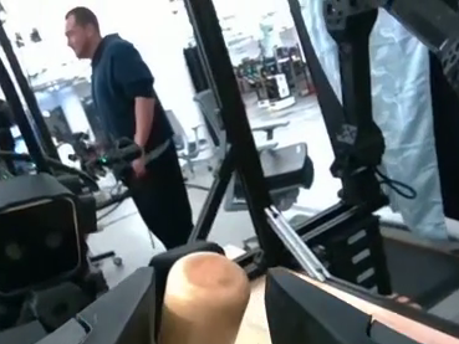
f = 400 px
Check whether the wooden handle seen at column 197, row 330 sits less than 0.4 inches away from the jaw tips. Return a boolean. False
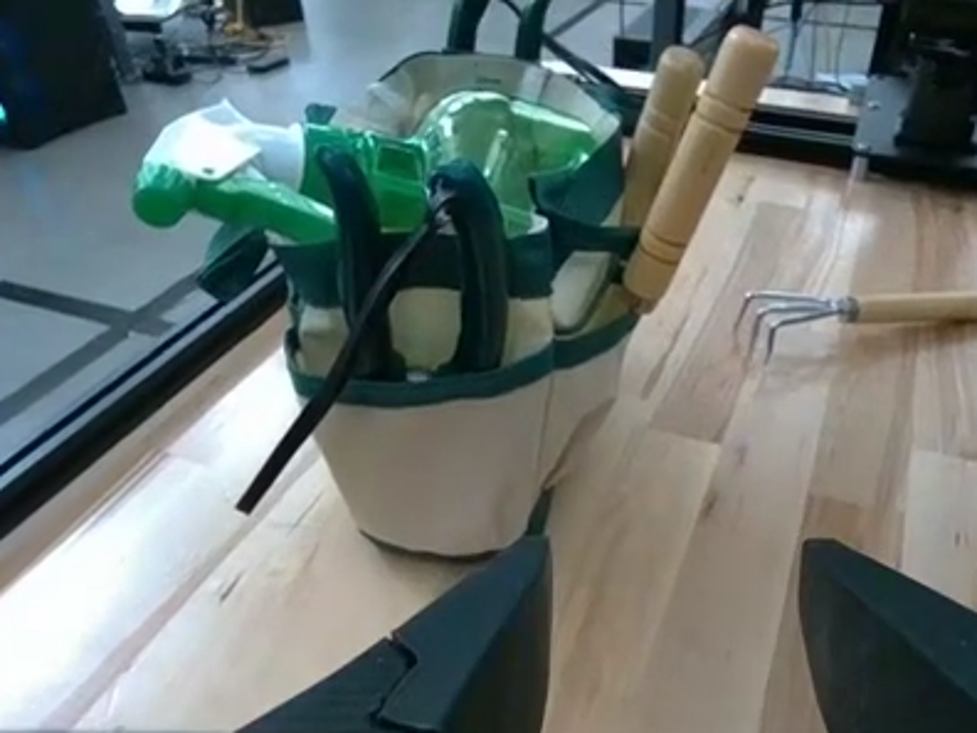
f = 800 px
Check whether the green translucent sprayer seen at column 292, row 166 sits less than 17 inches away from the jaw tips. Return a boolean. True
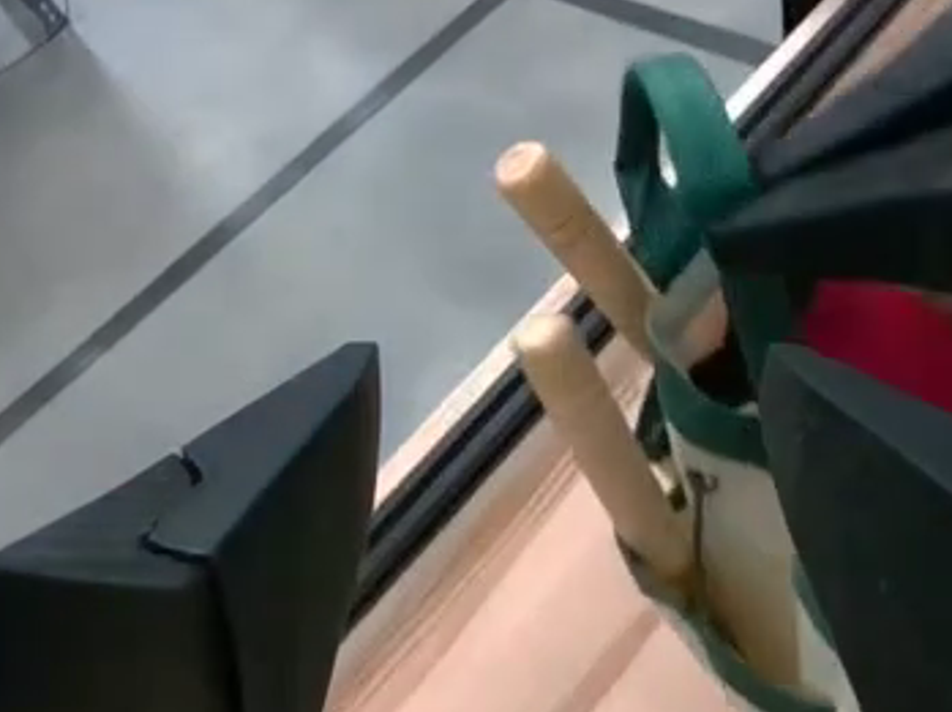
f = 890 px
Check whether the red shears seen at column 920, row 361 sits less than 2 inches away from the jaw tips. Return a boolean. False
